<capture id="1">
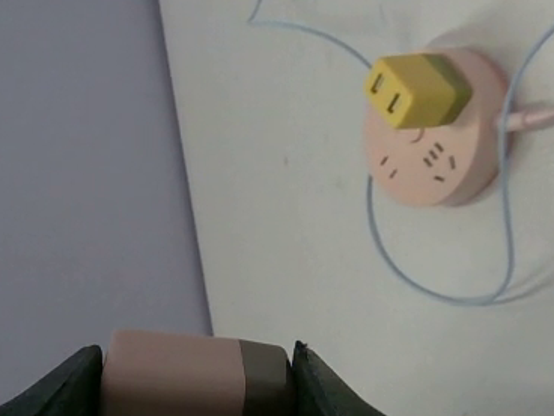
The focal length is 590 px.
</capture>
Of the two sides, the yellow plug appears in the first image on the right.
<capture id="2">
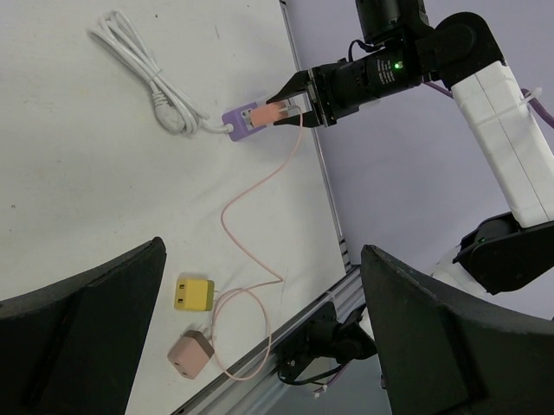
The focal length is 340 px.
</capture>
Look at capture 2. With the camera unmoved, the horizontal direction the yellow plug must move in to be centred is right.
